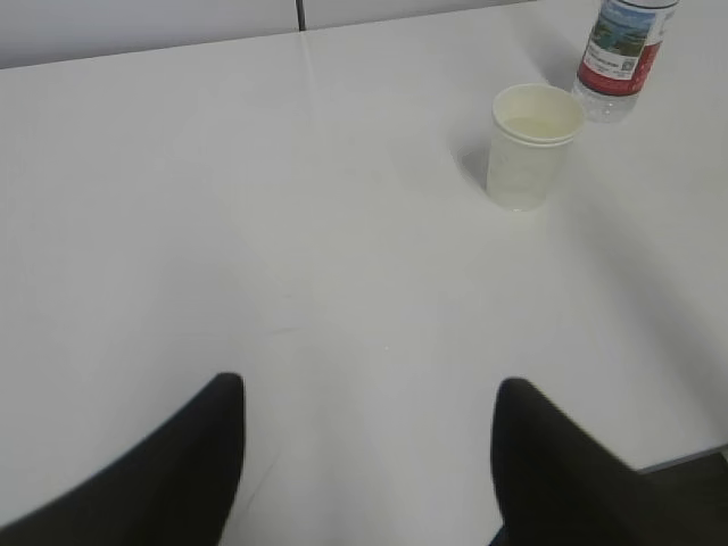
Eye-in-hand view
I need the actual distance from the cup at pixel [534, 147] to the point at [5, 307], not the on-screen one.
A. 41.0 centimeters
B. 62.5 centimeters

A

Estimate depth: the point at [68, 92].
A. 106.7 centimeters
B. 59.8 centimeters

B

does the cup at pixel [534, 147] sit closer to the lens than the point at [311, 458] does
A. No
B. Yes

A

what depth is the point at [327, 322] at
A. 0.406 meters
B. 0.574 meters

A

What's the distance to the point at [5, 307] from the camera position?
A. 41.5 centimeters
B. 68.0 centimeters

A

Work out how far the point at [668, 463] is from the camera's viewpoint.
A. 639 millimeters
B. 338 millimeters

B

